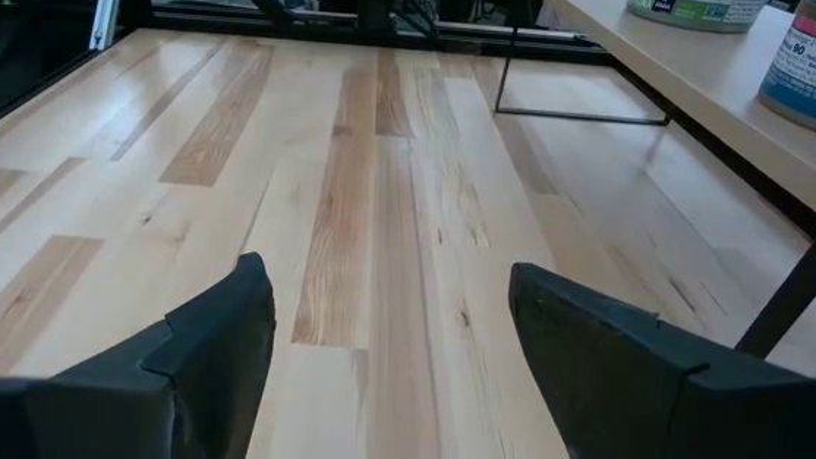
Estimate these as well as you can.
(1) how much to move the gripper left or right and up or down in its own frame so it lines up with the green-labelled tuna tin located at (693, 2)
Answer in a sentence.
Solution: The alignment correction needed for the green-labelled tuna tin located at (693, 2) in the gripper's frame is 8.6 inches right and 2.7 inches up.
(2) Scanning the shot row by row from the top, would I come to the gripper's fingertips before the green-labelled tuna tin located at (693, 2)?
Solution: No.
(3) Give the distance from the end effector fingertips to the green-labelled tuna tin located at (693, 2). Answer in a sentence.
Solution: From the end effector fingertips to the green-labelled tuna tin located at (693, 2) it is 13.3 inches.
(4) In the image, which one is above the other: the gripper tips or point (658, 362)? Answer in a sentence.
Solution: The gripper tips appear above point (658, 362) in the image.
